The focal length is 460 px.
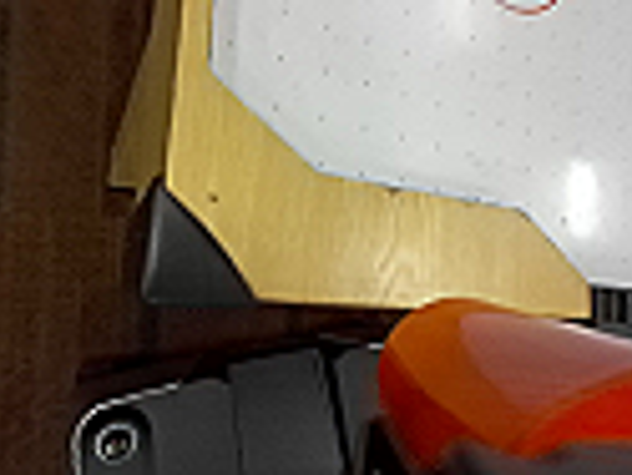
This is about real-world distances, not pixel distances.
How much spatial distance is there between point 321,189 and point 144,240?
3.26 inches

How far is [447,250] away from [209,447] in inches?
23.03

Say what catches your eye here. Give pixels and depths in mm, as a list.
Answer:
- red-orange bowl (548, 381): 91 mm

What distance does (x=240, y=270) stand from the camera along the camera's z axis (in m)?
0.20

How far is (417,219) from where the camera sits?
0.789 feet

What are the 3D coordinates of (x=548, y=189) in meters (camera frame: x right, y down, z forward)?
(0.165, -0.034, 0.327)

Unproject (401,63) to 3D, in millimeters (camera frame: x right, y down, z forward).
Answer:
(52, -105, 276)

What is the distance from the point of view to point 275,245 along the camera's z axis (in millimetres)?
205

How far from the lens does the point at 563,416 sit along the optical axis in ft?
0.26

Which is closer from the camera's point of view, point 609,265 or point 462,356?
point 462,356

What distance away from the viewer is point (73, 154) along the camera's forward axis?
0.88 meters

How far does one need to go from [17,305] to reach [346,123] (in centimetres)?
82.5

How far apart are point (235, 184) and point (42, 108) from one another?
0.85 metres

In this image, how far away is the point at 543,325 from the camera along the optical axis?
127 mm

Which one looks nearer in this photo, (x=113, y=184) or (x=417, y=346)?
(x=417, y=346)

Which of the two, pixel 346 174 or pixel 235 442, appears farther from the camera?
pixel 235 442

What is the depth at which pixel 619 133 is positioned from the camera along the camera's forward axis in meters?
0.37

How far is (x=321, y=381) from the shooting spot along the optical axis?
79.4cm
